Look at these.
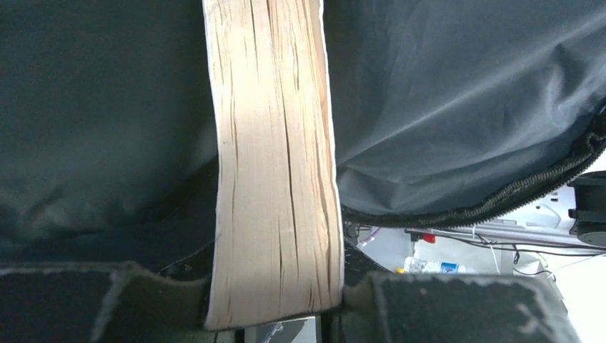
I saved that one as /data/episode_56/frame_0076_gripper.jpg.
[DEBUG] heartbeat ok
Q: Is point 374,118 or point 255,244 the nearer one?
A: Point 255,244.
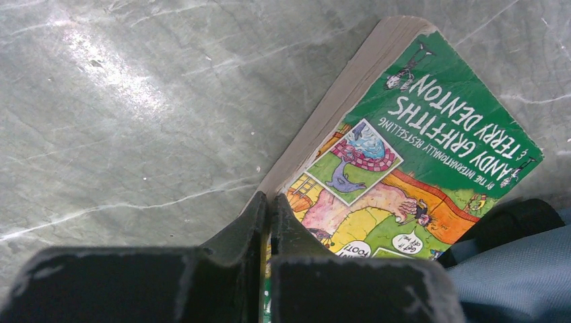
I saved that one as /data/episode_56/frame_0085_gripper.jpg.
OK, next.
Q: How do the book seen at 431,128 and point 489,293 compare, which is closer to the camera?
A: The book seen at 431,128.
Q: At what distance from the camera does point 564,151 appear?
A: About 20.4 cm.
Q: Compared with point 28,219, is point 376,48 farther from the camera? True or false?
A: False.
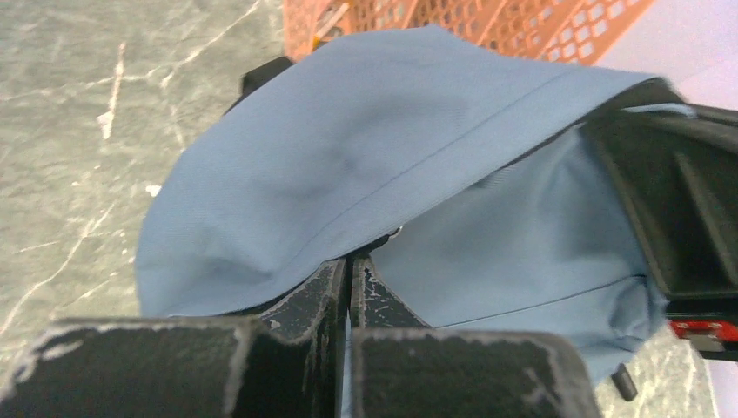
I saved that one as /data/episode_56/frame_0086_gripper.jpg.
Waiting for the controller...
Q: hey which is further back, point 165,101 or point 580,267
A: Point 165,101.
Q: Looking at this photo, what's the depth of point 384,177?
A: About 13.4 cm.
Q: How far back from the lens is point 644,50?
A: About 60.5 cm.
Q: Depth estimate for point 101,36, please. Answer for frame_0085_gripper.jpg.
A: About 12.1 cm.
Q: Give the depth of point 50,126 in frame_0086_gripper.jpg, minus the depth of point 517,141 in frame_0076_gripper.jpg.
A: 18.2 cm.
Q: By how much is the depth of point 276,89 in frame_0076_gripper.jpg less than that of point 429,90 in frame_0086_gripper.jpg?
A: 5.4 cm.
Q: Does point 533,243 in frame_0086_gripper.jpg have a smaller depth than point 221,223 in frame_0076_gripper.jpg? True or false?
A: False.
